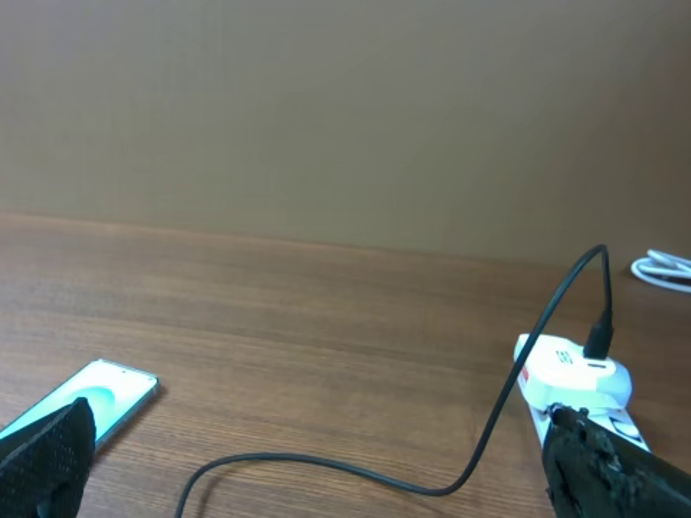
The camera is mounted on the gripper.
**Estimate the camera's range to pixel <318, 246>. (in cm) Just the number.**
63.6

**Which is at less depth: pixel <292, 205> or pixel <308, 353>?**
pixel <308, 353>

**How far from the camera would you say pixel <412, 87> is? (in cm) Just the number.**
55.4

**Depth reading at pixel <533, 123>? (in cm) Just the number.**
56.1

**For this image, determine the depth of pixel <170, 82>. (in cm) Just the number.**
57.4

